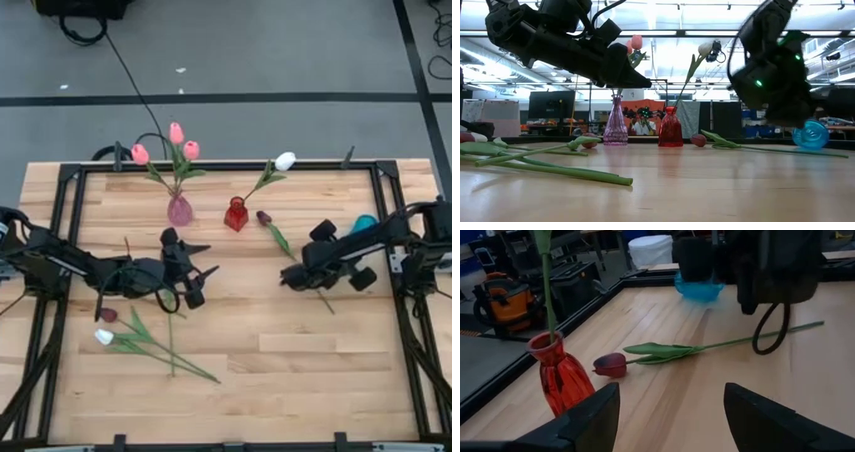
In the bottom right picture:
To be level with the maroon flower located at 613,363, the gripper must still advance 20.0 cm.
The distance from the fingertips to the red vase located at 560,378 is 16.8 cm.
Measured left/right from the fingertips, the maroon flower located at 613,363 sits 6.6 cm left.
